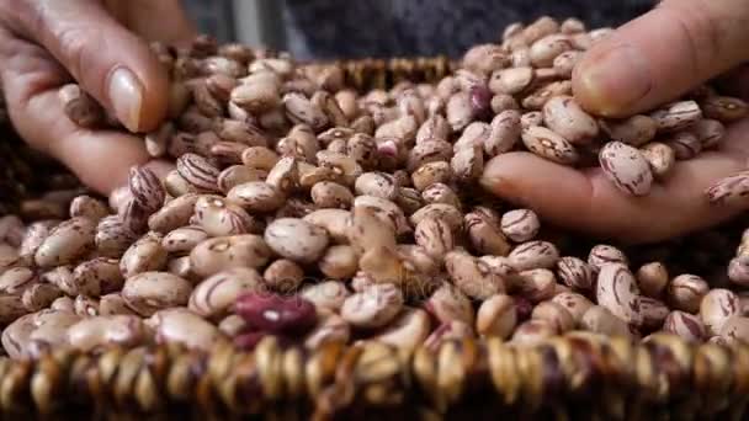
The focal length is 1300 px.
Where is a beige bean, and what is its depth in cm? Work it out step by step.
Position in the image: (229, 254)
Edges: (190, 260), (267, 246)
Apparent size = √((267 - 190)² + (260 - 246)²) = 78 px
Real size ≈ 1.4 cm
Distance = focal length · real size / apparent size = 1300 · 1.4 / 78 = 23.3 cm
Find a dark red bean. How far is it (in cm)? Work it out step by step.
Position in the image: (276, 313)
Edges: (235, 307), (315, 319)
Apparent size = √((315 - 235)² + (319 - 307)²) = 81 px
Real size ≈ 1.4 cm
Distance = focal length · real size / apparent size = 1300 · 1.4 / 81 = 22.5 cm
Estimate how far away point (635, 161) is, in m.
0.263
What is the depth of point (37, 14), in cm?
29.8
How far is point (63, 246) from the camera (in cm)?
26.8
